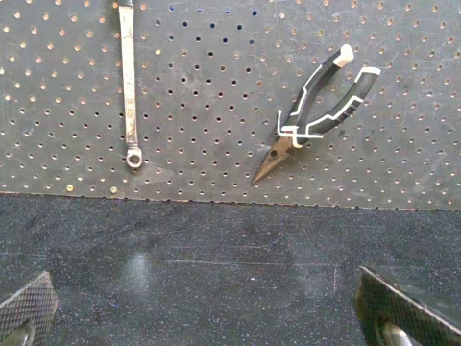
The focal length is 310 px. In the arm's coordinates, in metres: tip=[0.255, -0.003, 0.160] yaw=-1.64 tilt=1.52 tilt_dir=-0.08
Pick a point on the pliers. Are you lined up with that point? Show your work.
Pliers: pixel (301, 105)
Where the gripper would land if it went straight down: below the image
Offset right in the image: about 0.093 m
Offset up in the image: about 0.253 m
Image right, in the arm's axes = (cos(yaw), sin(yaw)) = (cos(-1.64), sin(-1.64)) = (-0.069, -0.998)
Image up, in the arm's axes = (-sin(yaw), cos(yaw)) = (0.998, -0.069)
Move = offset right * image right + offset up * image up = 0.093 * (-0.069, -0.998) + 0.253 * (0.998, -0.069) = (0.246, -0.110) m
Target = tip + move = (0.255, -0.003) + (0.246, -0.110) = (0.501, -0.113) m
Distance to move = sqrt(0.246^2 + (-0.110)^2) = 0.269 m
Lined up (within 0.02 m)? 0.269 >= 0.02, so no
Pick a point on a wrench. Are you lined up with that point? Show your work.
Wrench: pixel (129, 86)
Where the gripper would land if it went straight down: below the image
Offset right in the image: about -0.083 m
Offset up in the image: about 0.245 m
Image right, in the arm's axes = (cos(yaw), sin(yaw)) = (cos(-1.64), sin(-1.64)) = (-0.069, -0.998)
Image up, in the arm's axes = (-sin(yaw), cos(yaw)) = (0.998, -0.069)
Move = offset right * image right + offset up * image up = -0.083 * (-0.069, -0.998) + 0.245 * (0.998, -0.069) = (0.250, 0.066) m
Target = tip + move = (0.255, -0.003) + (0.250, 0.066) = (0.505, 0.063) m
Distance to move = sqrt(0.250^2 + 0.066^2) = 0.259 m
Lined up (within 0.02 m)? 0.259 >= 0.02, so no
